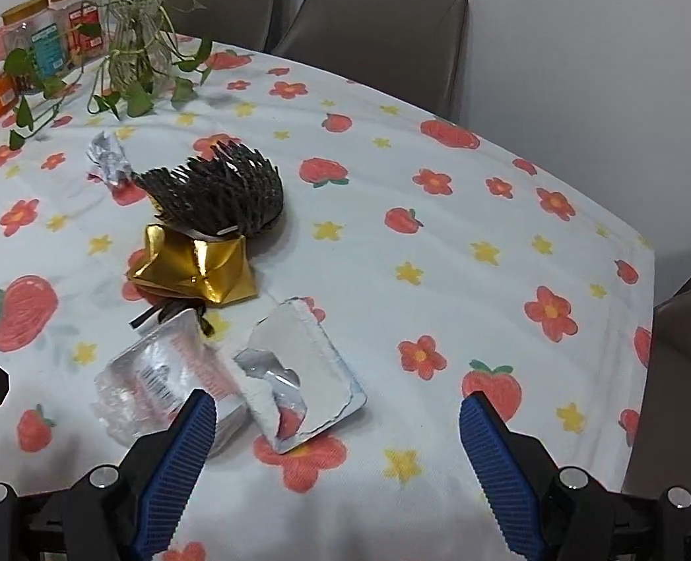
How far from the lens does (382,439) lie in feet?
0.816

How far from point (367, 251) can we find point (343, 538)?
22.7 centimetres

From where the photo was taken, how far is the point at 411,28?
2.660ft

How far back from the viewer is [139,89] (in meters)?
0.440

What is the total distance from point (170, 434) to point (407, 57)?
37.80 inches

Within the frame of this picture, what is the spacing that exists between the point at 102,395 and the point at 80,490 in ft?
0.549

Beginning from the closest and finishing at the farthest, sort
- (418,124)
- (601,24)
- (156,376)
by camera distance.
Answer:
(156,376) → (418,124) → (601,24)

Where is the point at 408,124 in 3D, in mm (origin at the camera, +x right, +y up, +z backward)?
(81, 200, -488)

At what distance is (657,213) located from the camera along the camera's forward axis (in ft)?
2.632

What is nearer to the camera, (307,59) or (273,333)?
(273,333)

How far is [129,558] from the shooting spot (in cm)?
5.5

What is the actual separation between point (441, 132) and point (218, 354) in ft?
1.268

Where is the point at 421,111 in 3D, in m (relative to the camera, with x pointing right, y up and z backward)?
(0.104, 0.232, -0.516)

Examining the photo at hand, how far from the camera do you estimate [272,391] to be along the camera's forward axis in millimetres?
245

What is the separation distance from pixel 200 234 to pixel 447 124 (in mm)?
373

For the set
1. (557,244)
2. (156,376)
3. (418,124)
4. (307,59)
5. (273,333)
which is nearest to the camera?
(156,376)

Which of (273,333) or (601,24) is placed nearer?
(273,333)

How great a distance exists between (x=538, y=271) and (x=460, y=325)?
0.114 meters

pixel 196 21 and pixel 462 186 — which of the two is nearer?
pixel 462 186

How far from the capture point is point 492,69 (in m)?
0.852

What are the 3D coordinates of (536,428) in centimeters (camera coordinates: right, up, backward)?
(14.1, -10.7, -26.1)

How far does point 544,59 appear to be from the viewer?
0.758 metres

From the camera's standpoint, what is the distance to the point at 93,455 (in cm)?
21.3
